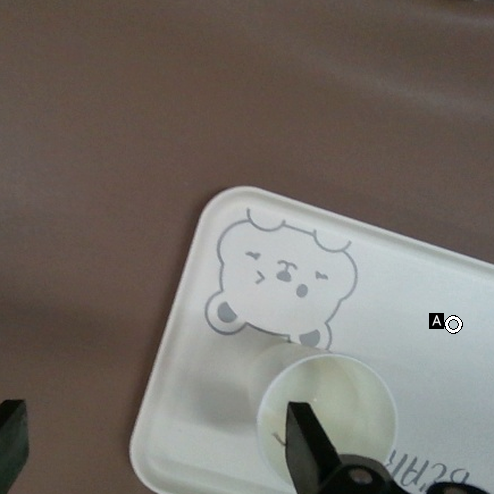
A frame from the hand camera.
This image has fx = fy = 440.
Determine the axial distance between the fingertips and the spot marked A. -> The forward distance from the fingertips along the gripper's axis to the spot marked A is 155 millimetres.
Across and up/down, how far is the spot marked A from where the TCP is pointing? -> To face the spot marked A head-on, the hand should translate 206 millimetres right and 1 millimetre up.
